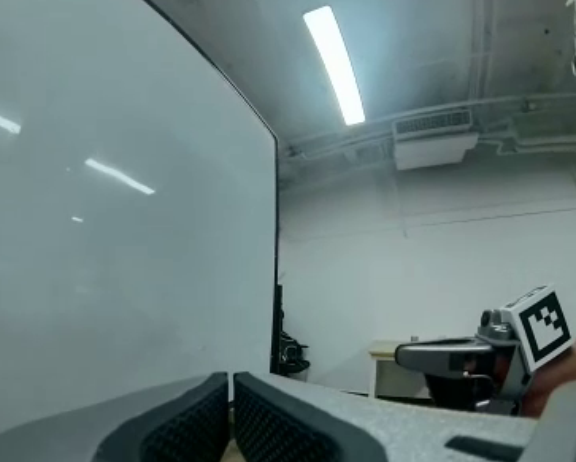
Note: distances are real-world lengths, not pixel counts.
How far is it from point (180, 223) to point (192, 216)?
1.68 inches

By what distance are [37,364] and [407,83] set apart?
3.54 m

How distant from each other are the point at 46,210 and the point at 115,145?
6.53 inches

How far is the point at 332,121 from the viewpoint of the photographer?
3.06 meters

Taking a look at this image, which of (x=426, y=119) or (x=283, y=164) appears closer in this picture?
(x=426, y=119)

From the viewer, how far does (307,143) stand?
3.14 m

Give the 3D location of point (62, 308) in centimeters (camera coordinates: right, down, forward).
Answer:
(-29.0, 9.8, 21.4)

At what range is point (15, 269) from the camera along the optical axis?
6.43 inches

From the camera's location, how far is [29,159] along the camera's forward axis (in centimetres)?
19.1

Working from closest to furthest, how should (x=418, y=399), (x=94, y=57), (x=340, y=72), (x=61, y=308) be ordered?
(x=61, y=308), (x=94, y=57), (x=340, y=72), (x=418, y=399)

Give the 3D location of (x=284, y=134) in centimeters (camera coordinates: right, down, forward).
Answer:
(-1.1, -130.6, 320.3)

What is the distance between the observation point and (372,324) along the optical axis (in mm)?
3029

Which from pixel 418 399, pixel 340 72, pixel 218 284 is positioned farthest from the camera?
pixel 418 399

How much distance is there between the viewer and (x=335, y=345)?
3107 mm

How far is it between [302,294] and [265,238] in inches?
113.15

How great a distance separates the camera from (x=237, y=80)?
2.39m

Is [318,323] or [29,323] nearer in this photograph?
[29,323]

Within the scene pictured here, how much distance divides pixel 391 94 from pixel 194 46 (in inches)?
113.34

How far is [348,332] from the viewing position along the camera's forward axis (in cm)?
310.8

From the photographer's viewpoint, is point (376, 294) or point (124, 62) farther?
point (376, 294)

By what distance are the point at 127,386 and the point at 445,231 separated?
11.855 feet

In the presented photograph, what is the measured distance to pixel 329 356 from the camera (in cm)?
308.2

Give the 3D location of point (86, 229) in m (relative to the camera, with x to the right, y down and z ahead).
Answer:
(-0.284, -0.009, 0.266)
